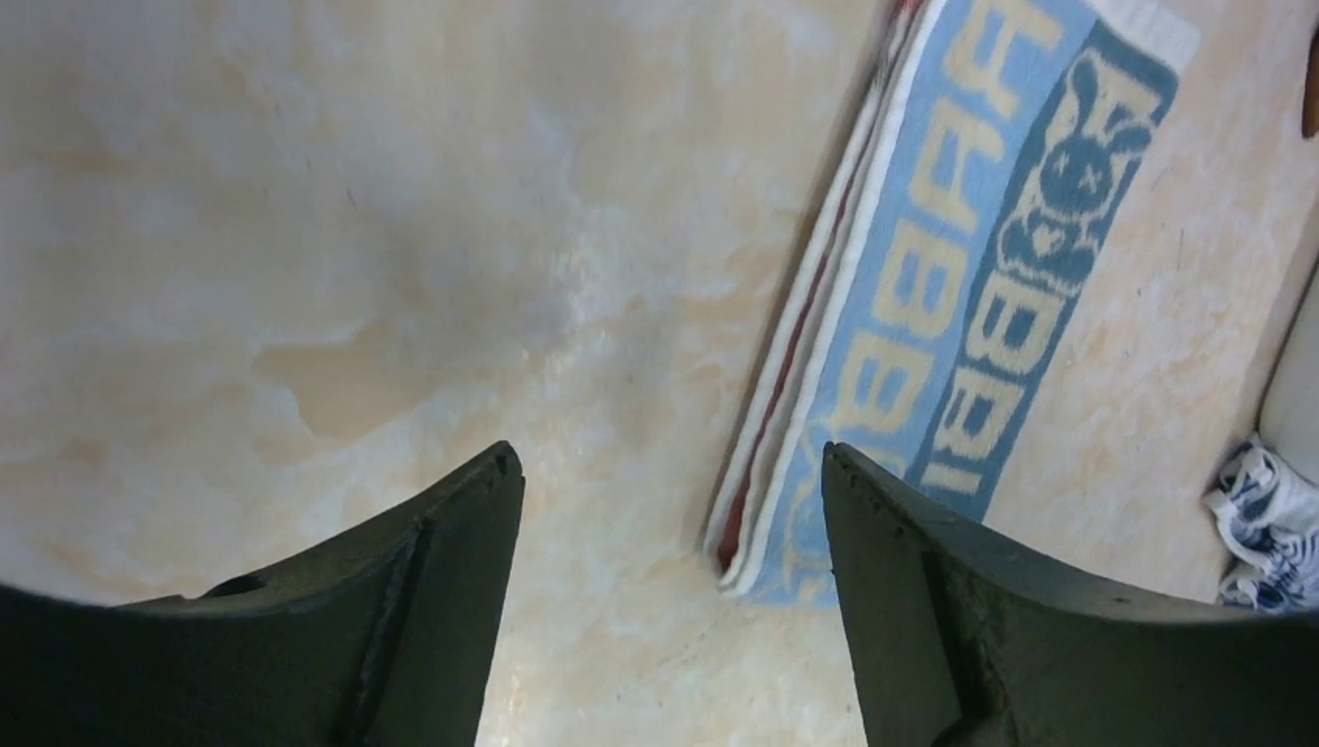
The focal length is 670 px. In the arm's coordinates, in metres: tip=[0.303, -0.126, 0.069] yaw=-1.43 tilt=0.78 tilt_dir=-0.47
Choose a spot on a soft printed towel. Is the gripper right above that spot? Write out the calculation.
Soft printed towel: at (1014, 112)
Where the gripper would land: (576, 397)
Offset right in the picture ≈ 0.159 m
Offset up in the picture ≈ 0.087 m
Picture right, in the arm's axes = (cos(yaw), sin(yaw)) = (cos(-1.43), sin(-1.43)) = (0.140, -0.990)
Picture up, in the arm's axes = (-sin(yaw), cos(yaw)) = (0.990, 0.140)
Move = offset right × picture right + offset up × picture up = 0.159 × (0.140, -0.990) + 0.087 × (0.990, 0.140) = (0.108, -0.145) m
Goal = tip + move = (0.303, -0.126) + (0.108, -0.145) = (0.411, -0.271) m
Length of the move = √(0.108² + (-0.145)²) = 0.181 m
Lined up (within 0.02 m)? 0.181 ≥ 0.02, so no
